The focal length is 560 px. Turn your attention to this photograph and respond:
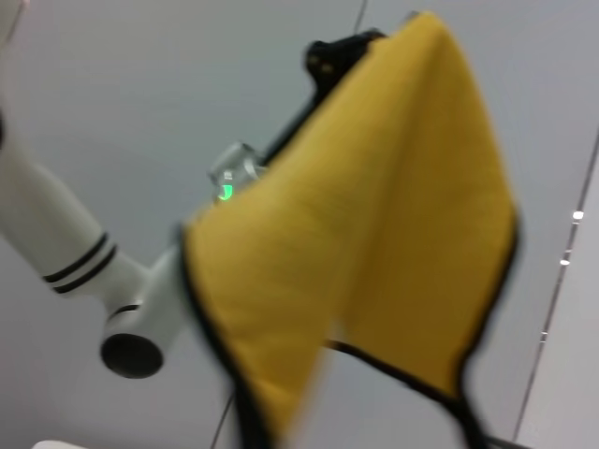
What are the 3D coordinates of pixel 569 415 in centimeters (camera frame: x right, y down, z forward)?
(35.5, 25.6, 77.2)

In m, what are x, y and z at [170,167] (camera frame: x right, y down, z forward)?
(-0.173, -0.075, 0.729)

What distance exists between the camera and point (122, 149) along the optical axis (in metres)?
0.716

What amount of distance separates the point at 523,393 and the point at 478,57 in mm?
495

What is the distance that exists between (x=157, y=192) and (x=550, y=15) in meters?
0.634

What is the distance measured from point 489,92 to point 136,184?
0.516m

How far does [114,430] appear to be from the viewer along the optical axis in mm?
720

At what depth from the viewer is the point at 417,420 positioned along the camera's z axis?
807mm

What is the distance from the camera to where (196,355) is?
0.742 metres

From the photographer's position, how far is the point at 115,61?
2.343 feet

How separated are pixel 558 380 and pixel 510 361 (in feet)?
0.219

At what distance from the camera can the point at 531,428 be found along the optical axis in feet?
2.669

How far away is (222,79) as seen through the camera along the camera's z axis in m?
0.743

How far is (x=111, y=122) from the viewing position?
0.713 metres

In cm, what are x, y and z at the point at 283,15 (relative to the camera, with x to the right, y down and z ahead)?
(-3.0, -28.0, 75.8)

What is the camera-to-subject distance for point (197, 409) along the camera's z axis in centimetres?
74.3

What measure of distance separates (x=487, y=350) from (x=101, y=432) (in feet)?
1.768

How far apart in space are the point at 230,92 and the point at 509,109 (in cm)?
41.1
